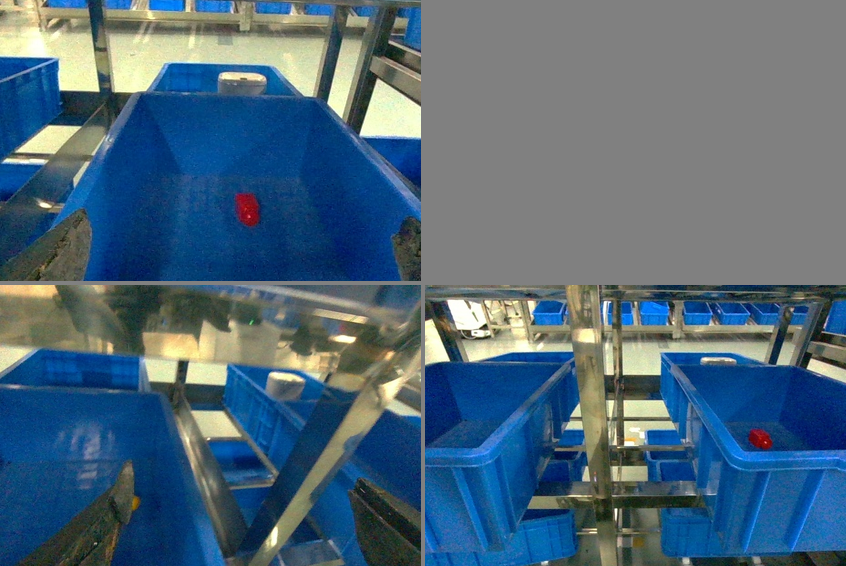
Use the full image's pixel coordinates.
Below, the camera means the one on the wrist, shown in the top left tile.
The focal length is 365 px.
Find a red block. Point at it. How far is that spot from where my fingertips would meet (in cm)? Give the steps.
Where the fingertips would meet: pixel (241, 222), depth ≈ 10.1 cm
Red block: pixel (249, 208), depth ≈ 59.3 cm
Forward = object depth - fingertip depth = 59.3 - 10.1 = 49.2 cm
Right of the fingertips ≈ 5.5 cm
Down from the fingertips ≈ 8.8 cm
Distance = √(forward² + right² + down²) = √(49.2² + 5.5² + 8.8²) = 50.3 cm
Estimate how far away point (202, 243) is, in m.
0.561
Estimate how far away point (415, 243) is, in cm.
9.0
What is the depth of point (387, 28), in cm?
95.4
